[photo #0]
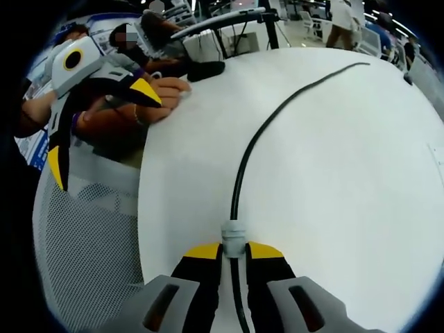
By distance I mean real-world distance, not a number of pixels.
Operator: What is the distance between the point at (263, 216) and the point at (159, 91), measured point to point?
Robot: 26.6cm
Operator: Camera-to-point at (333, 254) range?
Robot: 9.5cm
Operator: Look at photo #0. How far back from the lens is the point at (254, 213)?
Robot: 13.6cm
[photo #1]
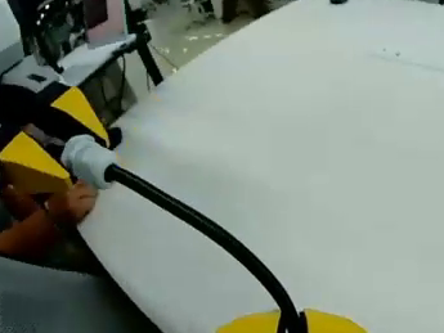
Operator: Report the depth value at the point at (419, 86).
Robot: 34.4cm
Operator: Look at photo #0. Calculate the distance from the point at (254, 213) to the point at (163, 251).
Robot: 11.2cm
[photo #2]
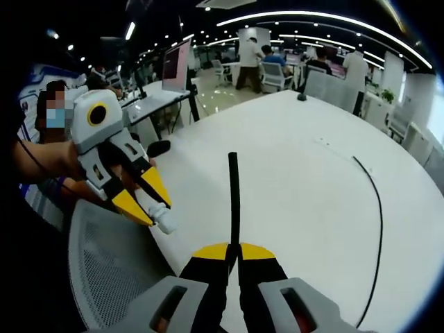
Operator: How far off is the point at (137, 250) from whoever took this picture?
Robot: 23.8cm
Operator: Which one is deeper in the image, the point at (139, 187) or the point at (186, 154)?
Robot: the point at (186, 154)
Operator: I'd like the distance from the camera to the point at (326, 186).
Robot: 32.4cm
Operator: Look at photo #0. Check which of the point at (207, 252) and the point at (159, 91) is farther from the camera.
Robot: the point at (159, 91)
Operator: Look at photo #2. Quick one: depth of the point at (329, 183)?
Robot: 32.8cm
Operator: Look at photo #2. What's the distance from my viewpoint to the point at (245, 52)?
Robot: 245.5cm
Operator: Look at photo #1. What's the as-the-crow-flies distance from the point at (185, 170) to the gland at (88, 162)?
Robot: 27.5cm
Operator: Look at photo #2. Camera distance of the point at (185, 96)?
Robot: 52.0cm
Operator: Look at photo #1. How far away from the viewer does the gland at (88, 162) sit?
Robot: 11.6cm
